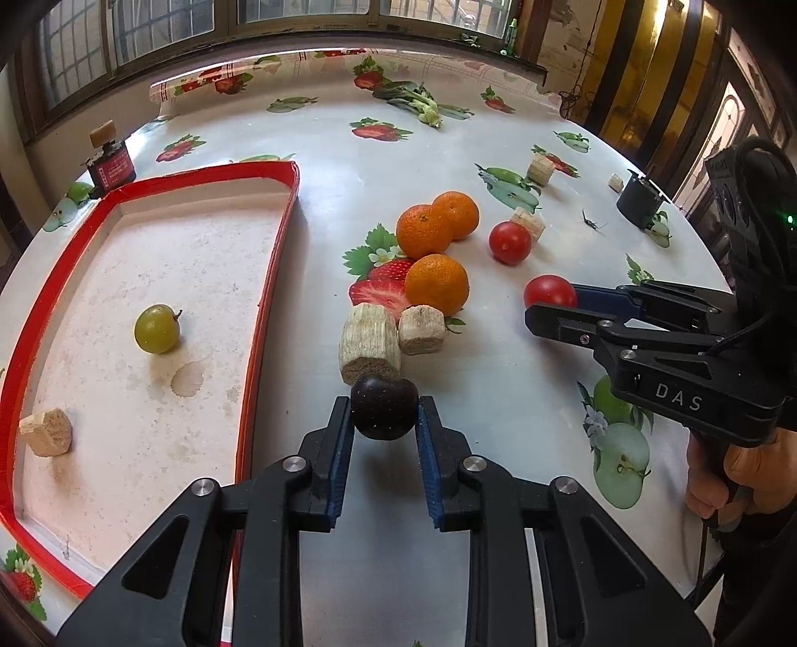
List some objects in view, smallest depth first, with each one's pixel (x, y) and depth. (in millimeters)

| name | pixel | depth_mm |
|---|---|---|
| green grape | [157, 330] | 128 |
| wooden block | [368, 344] | 132 |
| green grape | [621, 458] | 133 |
| wooden block | [422, 328] | 143 |
| wooden block | [534, 223] | 209 |
| wooden block | [541, 169] | 273 |

